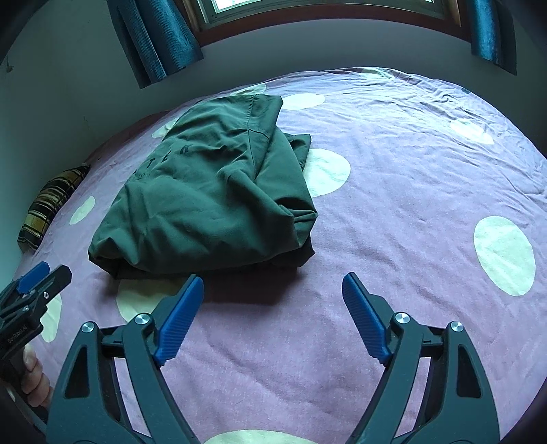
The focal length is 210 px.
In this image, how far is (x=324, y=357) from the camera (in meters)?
0.12

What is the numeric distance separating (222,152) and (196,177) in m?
0.04

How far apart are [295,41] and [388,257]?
2.544 ft

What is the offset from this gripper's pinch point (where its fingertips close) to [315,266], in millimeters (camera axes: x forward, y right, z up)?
(40, 34, -2)

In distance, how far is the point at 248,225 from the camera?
146 mm

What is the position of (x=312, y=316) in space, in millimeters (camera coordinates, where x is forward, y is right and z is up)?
(144, 30, -72)

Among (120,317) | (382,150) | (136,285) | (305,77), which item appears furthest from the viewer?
(305,77)

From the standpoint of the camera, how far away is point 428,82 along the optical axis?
363 mm

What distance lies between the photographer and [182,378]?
0.12 meters

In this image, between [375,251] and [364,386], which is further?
[375,251]

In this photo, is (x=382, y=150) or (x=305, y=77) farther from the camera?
(x=305, y=77)

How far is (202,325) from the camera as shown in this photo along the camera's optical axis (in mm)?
156

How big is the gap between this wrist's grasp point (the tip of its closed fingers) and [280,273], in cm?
4.3

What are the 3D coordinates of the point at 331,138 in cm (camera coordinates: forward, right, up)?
(28.8, 8.6, 12.2)

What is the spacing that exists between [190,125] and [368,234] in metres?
0.28

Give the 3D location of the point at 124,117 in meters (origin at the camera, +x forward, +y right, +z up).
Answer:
(0.783, -0.767, 0.531)

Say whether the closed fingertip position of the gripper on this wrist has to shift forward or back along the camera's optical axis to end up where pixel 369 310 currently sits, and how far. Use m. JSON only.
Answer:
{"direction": "back", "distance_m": 0.050}

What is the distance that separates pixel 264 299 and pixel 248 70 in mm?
797

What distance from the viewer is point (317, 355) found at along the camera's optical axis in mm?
124

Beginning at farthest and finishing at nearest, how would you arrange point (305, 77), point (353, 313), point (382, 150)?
point (305, 77), point (382, 150), point (353, 313)

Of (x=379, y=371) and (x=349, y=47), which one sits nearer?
(x=379, y=371)

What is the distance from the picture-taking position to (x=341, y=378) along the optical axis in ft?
0.35

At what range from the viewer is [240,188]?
15.9 cm

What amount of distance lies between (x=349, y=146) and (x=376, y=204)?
114mm

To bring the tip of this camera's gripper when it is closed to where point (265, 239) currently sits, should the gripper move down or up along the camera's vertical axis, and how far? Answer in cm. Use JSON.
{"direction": "up", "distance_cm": 2.4}

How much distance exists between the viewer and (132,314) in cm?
16.6
